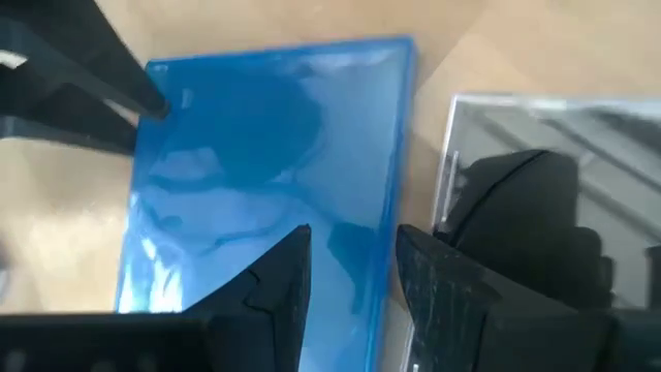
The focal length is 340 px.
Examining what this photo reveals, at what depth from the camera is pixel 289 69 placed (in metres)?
0.13

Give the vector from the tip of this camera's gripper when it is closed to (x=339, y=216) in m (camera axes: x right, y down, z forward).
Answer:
(-0.008, -0.008, 0.011)

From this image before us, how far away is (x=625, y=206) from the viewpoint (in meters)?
0.09

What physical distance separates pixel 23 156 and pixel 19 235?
0.188ft

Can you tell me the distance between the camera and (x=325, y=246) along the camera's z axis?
0.12 metres

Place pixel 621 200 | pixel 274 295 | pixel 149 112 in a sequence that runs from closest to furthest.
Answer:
pixel 274 295 → pixel 621 200 → pixel 149 112

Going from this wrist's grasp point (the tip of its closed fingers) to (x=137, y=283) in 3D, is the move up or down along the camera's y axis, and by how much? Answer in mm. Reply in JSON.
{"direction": "down", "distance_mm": 29}

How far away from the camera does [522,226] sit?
10.0 centimetres

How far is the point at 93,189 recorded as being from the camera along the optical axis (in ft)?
0.66

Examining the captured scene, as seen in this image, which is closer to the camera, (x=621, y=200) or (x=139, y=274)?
(x=621, y=200)

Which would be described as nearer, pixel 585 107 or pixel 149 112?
pixel 585 107

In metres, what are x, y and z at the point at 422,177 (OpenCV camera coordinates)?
(0.031, -0.003, 0.114)

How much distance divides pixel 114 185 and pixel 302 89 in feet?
0.44

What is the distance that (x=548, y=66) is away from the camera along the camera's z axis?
0.323ft

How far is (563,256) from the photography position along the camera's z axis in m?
0.10

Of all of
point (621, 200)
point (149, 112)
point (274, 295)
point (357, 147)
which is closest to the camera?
point (274, 295)

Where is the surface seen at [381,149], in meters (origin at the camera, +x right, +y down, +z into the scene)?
(0.017, -0.013, 0.115)

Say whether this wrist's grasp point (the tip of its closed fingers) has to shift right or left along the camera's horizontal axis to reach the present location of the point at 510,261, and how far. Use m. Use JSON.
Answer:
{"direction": "right", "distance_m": 0.044}

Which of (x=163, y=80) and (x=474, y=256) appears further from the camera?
(x=163, y=80)

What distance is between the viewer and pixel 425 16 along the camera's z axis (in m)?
0.12

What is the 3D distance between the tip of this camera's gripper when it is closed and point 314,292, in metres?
0.03

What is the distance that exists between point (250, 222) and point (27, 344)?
10.2 cm

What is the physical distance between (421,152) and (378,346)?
0.07 meters

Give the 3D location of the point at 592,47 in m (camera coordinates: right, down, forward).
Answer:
(0.074, -0.039, 0.094)

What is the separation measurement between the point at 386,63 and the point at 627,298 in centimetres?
9.8

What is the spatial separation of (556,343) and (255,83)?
0.13 metres

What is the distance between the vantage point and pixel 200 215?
14.8cm
